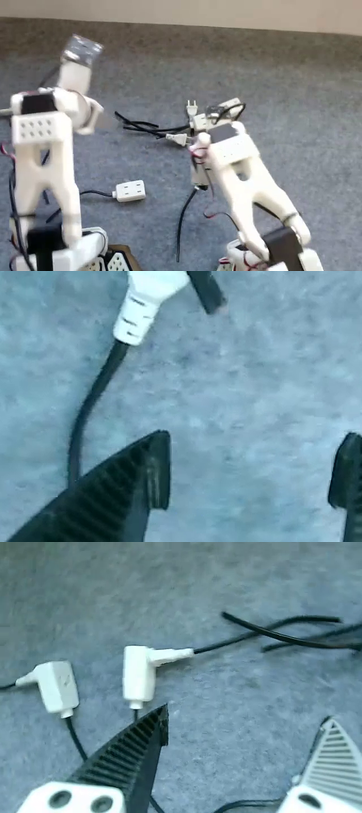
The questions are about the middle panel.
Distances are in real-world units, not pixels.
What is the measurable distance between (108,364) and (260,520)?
3.87 inches

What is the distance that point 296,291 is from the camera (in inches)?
5.87

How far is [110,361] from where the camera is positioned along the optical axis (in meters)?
0.16

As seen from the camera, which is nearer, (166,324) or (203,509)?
(166,324)

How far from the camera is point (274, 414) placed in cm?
17.7

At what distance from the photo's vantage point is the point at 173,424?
179mm

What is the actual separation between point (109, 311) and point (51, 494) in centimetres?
8.4

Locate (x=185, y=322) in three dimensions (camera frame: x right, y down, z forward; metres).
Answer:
(0.001, -0.027, 0.155)

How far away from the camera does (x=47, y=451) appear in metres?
0.18

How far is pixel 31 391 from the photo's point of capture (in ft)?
0.56

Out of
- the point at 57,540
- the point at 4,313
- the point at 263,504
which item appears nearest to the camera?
the point at 57,540

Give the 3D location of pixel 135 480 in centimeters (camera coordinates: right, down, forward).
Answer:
(-1.0, 1.6, 11.0)

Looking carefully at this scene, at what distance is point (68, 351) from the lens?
6.33 inches

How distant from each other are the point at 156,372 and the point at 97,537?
8.0 centimetres

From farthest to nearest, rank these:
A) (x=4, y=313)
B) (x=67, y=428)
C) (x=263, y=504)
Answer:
(x=263, y=504) → (x=67, y=428) → (x=4, y=313)

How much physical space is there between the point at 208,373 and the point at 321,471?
0.07 m

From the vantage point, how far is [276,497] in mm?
202

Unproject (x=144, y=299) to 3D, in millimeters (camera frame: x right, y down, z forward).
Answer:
(-11, -31, 140)

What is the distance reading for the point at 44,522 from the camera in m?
0.10

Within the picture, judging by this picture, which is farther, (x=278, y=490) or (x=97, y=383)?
(x=278, y=490)

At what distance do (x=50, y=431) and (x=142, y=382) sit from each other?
0.130 ft

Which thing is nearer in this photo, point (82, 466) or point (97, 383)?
point (97, 383)

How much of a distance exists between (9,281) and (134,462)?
2.87 inches
